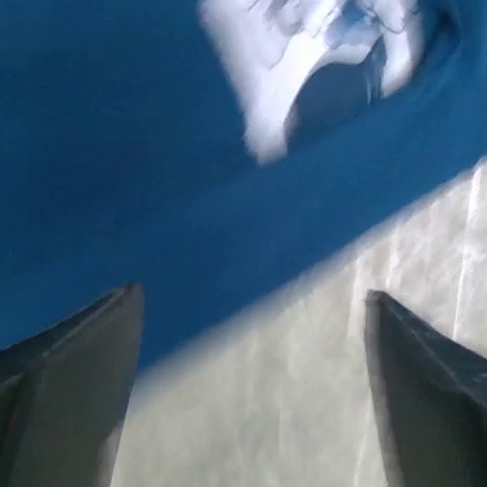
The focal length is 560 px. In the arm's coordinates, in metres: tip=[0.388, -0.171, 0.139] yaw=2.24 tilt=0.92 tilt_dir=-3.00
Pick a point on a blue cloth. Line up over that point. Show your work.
Blue cloth: pixel (36, 153)
Where the gripper would land: (114, 244)
Error right in the image ≈ -0.033 m
Error up in the image ≈ 0.040 m
Image right, in the arm's axes = (cos(yaw), sin(yaw)) = (cos(2.24), sin(2.24)) = (-0.620, 0.784)
Image up, in the arm's axes = (-sin(yaw), cos(yaw)) = (-0.784, -0.620)
Move = error right * image right + error up * image up = -0.033 * (-0.620, 0.784) + 0.040 * (-0.784, -0.620) = (-0.011, -0.051) m
New position = tip + move = (0.388, -0.171) + (-0.011, -0.051) = (0.377, -0.222) m
Length of the move = sqrt((-0.011)^2 + (-0.051)^2) = 0.052 m
Already lined up (within 0.02 m)? 0.052 >= 0.02, so no
